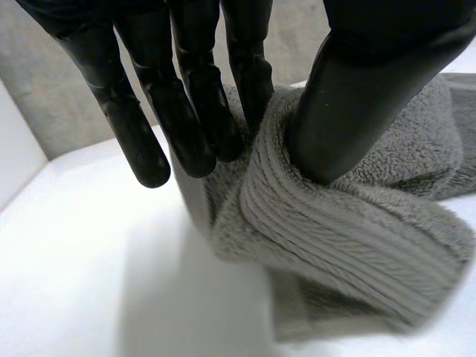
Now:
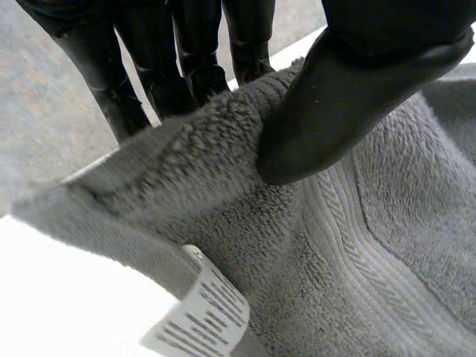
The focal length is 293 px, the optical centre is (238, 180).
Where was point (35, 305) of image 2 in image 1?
[89, 206]
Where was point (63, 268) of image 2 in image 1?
[122, 185]
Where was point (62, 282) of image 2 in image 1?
[118, 193]
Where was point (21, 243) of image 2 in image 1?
[89, 166]
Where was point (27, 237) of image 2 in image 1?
[95, 162]
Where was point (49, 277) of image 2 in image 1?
[107, 189]
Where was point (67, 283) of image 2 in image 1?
[122, 195]
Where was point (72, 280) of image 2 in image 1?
[128, 194]
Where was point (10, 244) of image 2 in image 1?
[79, 165]
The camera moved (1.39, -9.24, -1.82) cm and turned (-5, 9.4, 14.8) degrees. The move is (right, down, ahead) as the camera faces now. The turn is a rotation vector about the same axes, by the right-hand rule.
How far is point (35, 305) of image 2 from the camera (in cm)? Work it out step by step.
Match in image 1: (89, 206)
Lens distortion: small
Without the rotation = (89, 206) rotated by (5, -9.4, -14.8) degrees = (35, 229)
Shift in y = 229 − 305 = -76 px
Pixels from centre = 229 − 180 = 49 px
Depth = (focal length × move down − pixels from centre × move ahead) / shift = (293 × (-9.24) − 49 × (-1.82)) / (-76) = (-2707.32 − (-89.18)) / (-76) = -2618.14 / (-76) = 34.4 cm
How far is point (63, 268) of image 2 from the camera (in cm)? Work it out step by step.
Match in image 1: (122, 185)
Lens distortion: small
Without the rotation = (122, 185) rotated by (5, -9.4, -14.8) degrees = (65, 197)
Shift in y = 197 − 268 = -71 px
Pixels from centre = 197 − 180 = 17 px
Depth = (focal length × move down − pixels from centre × move ahead) / shift = (293 × (-9.24) − 17 × (-1.82)) / (-71) = (-2707.32 − (-30.94)) / (-71) = -2676.38 / (-71) = 37.7 cm
